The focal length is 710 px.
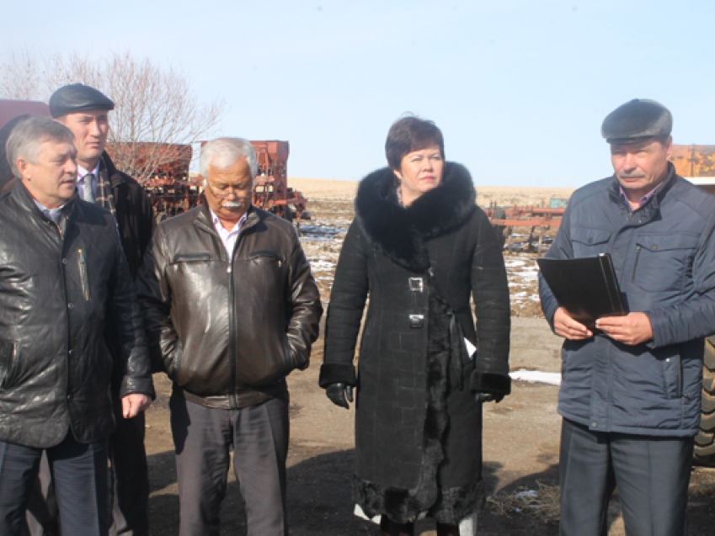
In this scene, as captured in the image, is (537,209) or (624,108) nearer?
(624,108)

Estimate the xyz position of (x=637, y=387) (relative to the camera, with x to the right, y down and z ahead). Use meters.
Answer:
(0.98, 0.42, 2.47)

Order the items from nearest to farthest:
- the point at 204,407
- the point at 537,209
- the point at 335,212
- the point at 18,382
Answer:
the point at 18,382 → the point at 204,407 → the point at 537,209 → the point at 335,212

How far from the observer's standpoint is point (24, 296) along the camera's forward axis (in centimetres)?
229

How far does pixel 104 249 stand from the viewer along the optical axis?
2.52 meters

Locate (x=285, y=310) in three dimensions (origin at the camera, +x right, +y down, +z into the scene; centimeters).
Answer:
(-30, 18, 288)

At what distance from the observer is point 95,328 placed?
2419 millimetres

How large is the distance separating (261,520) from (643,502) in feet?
4.59

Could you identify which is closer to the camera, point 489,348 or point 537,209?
point 489,348

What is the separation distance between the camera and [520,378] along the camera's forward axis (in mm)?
6366

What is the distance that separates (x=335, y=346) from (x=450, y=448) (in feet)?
1.99

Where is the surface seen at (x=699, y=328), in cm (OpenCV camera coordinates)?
(115, 20, 239)

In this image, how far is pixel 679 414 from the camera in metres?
2.41

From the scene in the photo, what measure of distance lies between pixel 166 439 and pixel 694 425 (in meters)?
3.46

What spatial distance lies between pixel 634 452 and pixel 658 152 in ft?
3.47

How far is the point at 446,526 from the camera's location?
9.27ft

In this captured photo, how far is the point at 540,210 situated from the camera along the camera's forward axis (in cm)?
1911

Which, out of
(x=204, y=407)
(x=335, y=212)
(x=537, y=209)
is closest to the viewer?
(x=204, y=407)

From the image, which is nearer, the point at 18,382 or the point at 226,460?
the point at 18,382

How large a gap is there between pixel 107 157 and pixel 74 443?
1.44 metres

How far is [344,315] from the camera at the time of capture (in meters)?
2.90

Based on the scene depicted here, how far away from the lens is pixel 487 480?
4.14m

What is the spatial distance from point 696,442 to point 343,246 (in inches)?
85.9
